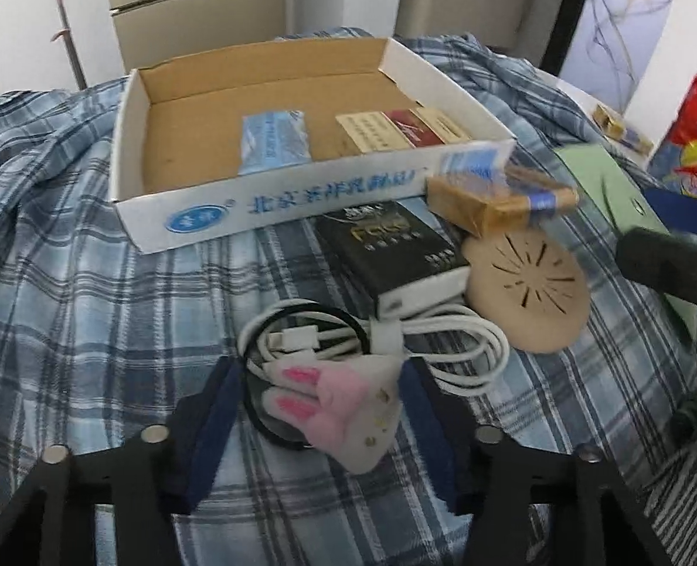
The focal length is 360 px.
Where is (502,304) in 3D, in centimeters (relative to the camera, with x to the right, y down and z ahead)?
(7.2, 1.1, 15.8)

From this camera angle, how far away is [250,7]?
809 mm

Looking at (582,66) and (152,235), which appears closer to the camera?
(152,235)

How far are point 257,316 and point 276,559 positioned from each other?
107 millimetres

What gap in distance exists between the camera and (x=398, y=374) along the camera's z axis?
0.405 ft

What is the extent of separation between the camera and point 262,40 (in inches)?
36.28

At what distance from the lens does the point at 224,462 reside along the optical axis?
0.406 feet

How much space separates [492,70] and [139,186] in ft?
1.11

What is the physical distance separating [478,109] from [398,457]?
0.23 m

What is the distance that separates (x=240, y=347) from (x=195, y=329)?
0.083 feet

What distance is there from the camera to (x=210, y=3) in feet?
2.42

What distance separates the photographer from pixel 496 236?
181 mm

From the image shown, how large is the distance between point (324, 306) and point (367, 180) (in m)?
0.07

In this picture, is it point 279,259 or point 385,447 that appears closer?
point 385,447

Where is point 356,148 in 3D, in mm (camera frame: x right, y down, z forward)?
(5, -80, 206)

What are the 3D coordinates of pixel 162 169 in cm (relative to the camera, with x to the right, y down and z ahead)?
(-12.2, -7.5, 20.8)

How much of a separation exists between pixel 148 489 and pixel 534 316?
0.545 ft

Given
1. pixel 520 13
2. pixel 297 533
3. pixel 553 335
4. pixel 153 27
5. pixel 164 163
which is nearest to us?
pixel 297 533

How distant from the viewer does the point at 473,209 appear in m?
0.18

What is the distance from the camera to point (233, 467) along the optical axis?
0.12 metres

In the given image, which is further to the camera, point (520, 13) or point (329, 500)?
point (520, 13)

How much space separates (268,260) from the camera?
17.9 centimetres

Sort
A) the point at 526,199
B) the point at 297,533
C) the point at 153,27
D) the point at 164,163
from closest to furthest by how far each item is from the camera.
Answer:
the point at 297,533
the point at 526,199
the point at 164,163
the point at 153,27
